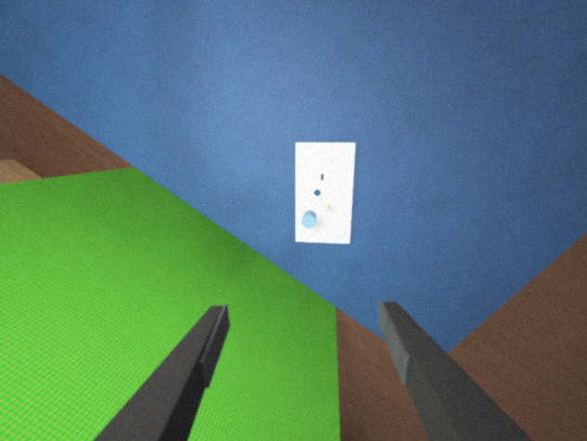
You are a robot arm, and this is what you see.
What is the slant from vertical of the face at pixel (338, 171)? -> 90 degrees
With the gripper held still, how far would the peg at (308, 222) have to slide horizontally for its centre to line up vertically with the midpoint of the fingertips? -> 2 in
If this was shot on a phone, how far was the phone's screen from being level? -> 17 degrees
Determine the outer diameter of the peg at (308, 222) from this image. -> 1 in
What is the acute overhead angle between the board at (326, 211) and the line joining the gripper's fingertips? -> 88 degrees
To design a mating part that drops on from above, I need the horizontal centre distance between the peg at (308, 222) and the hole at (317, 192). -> 2 in
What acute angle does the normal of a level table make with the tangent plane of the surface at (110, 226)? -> 0 degrees
